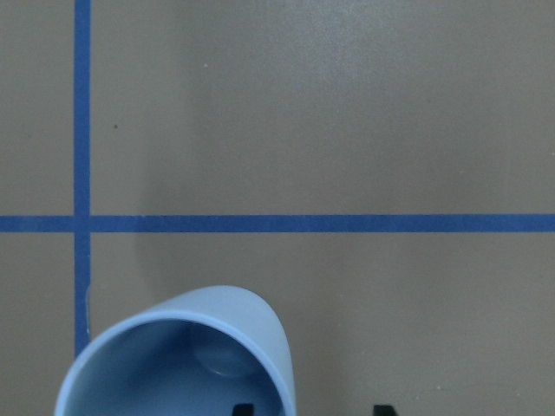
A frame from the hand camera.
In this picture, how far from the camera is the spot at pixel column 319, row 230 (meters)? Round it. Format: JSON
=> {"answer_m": 0.23}
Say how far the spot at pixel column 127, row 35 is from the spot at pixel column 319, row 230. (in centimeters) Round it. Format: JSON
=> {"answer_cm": 16}
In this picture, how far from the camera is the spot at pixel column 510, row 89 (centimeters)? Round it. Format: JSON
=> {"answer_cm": 22}
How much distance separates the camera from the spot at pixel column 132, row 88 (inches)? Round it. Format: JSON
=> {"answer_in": 9}
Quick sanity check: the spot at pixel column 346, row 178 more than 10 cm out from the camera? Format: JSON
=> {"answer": true}
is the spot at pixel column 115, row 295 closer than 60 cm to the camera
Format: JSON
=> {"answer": true}
